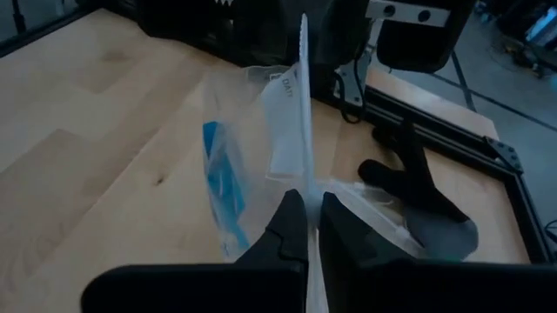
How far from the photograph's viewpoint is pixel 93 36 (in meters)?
0.40

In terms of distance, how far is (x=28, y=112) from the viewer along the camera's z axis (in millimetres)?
299

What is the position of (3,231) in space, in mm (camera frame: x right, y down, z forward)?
(-226, 61, 229)

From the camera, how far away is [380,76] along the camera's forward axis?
559mm

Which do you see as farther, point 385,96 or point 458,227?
point 385,96

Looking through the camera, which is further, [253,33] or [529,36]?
[529,36]

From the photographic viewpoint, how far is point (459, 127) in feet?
1.64

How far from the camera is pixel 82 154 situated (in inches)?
11.32

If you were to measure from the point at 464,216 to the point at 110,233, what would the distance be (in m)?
0.36

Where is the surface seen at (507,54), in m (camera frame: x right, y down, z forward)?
(2.645, -1.196, 3.272)

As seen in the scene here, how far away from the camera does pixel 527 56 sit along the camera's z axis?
10.349 ft

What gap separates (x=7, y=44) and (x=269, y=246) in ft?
1.51

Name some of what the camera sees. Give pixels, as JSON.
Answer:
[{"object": "clear bag", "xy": [260, 138]}]

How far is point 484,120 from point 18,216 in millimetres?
747

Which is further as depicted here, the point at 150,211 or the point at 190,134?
the point at 190,134

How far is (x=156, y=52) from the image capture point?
1.361 feet

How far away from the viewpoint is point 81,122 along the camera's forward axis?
12.17 inches

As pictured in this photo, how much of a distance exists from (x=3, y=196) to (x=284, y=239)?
299 mm
